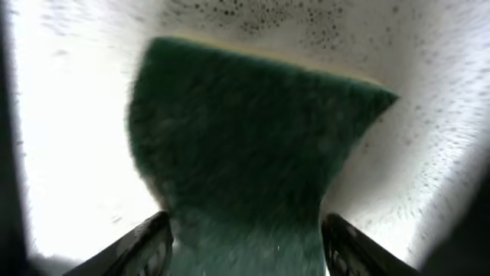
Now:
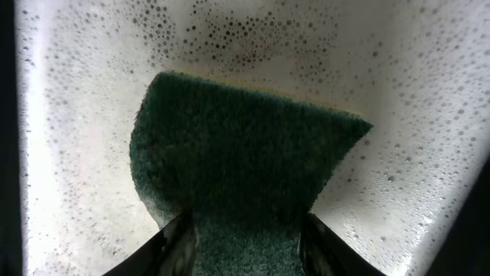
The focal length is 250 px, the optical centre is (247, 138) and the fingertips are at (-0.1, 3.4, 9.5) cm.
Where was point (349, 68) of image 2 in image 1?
[365, 30]
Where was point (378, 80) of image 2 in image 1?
[397, 39]
